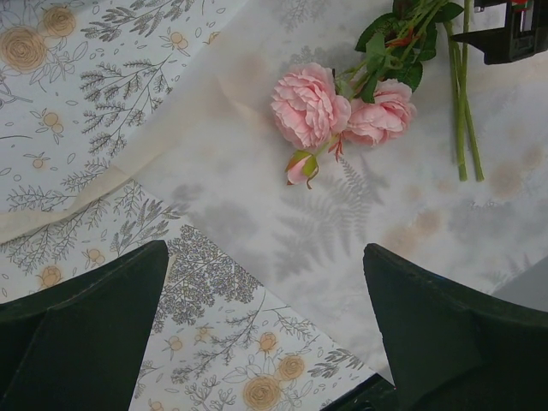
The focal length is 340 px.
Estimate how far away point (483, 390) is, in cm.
6.9
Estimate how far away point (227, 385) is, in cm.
34.6
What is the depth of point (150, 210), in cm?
32.4
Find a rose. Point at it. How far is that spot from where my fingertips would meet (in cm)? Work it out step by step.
Where the fingertips would meet: at (264, 249), depth: about 14.9 cm
Rose: at (311, 113), depth: about 28.3 cm
Ahead = object depth - fingertip depth = 28.3 - 14.9 = 13.4 cm
Right of the fingertips: about 3.8 cm
Down from the fingertips: about -9.8 cm
Straight-line distance = sqrt(ahead^2 + right^2 + down^2) = sqrt(13.4^2 + 3.8^2 + (-9.8)^2) = 17.0 cm
